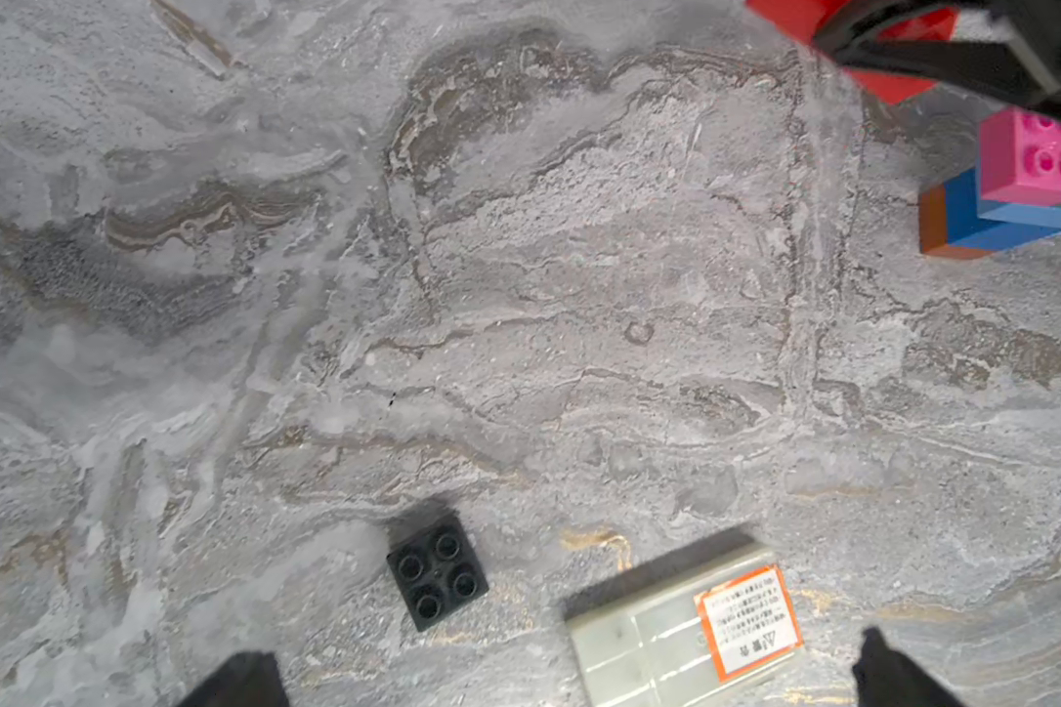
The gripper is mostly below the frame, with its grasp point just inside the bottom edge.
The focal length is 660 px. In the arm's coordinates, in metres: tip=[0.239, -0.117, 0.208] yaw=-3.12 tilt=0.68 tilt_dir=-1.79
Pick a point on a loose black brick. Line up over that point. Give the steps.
Loose black brick: pixel (438, 568)
Where the gripper would land: (489, 533)
Error right in the picture ~ -0.021 m
Error up in the picture ~ -0.011 m
Picture right, in the arm's axes = (cos(yaw), sin(yaw)) = (cos(-3.12), sin(-3.12)) = (-1.000, -0.022)
Picture up, in the arm's axes = (-sin(yaw), cos(yaw)) = (0.022, -1.000)
Move = error right * picture right + error up * picture up = -0.021 * (-1.000, -0.022) + (-0.011) * (0.022, -1.000) = (0.021, 0.011) m
New position = tip + move = (0.239, -0.117) + (0.021, 0.011) = (0.260, -0.106) m
Length of the move = sqrt(0.021**2 + 0.011**2) = 0.024 m
Lined up to begin with (within 0.02 m)? 0.024 >= 0.02, so no
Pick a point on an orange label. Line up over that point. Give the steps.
Orange label: pixel (753, 623)
Where the gripper would land: (489, 533)
Error right in the picture ~ 0.113 m
Error up in the picture ~ -0.036 m
Picture right, in the arm's axes = (cos(yaw), sin(yaw)) = (cos(-3.12), sin(-3.12)) = (-1.000, -0.022)
Picture up, in the arm's axes = (-sin(yaw), cos(yaw)) = (0.022, -1.000)
Move = error right * picture right + error up * picture up = 0.113 * (-1.000, -0.022) + (-0.036) * (0.022, -1.000) = (-0.114, 0.034) m
New position = tip + move = (0.239, -0.117) + (-0.114, 0.034) = (0.125, -0.083) m
Length of the move = sqrt((-0.114)**2 + 0.034**2) = 0.119 m
Lined up to begin with (within 0.02 m)? 0.119 >= 0.02, so no
